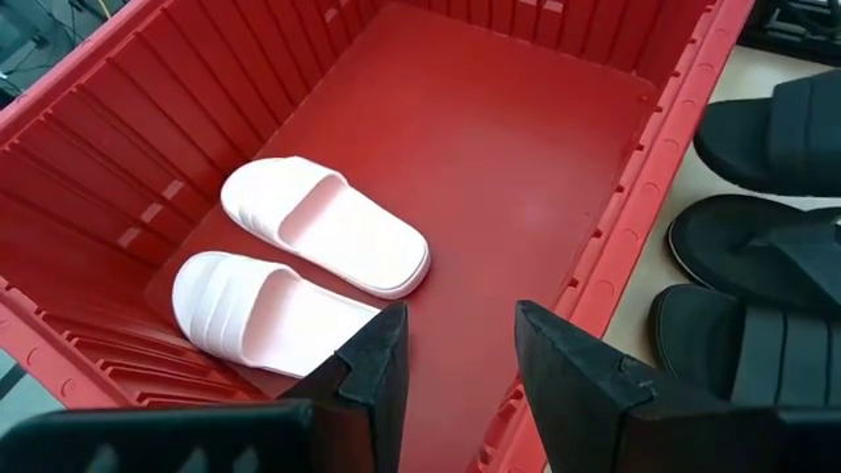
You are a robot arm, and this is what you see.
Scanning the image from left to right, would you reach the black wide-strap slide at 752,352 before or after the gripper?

After

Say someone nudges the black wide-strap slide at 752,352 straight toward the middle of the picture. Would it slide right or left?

Left

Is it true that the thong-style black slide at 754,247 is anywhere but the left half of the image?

Yes

